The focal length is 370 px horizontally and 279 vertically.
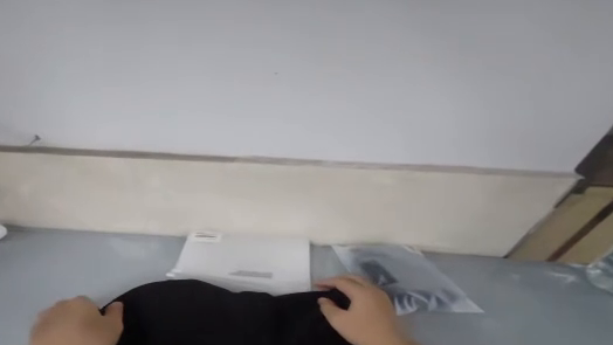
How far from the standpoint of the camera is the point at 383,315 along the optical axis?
399 millimetres

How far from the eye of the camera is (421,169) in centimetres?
64.9

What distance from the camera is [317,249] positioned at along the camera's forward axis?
1.988 ft

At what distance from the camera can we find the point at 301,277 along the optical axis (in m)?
0.512

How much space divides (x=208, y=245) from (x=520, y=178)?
50.9 centimetres

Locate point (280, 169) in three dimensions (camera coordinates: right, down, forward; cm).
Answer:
(-4.2, -0.5, 60.1)

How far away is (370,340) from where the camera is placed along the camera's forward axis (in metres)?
0.375

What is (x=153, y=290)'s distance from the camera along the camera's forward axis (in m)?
0.431

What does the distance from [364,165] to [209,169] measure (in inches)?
9.45

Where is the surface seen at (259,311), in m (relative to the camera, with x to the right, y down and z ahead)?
(-0.057, 0.243, 0.456)

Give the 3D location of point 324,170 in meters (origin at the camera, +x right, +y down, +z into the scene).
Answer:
(0.024, 0.000, 0.616)

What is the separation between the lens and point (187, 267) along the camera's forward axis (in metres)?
0.490

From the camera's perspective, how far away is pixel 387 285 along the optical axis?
48.4 cm

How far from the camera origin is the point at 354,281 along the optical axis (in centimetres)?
43.5
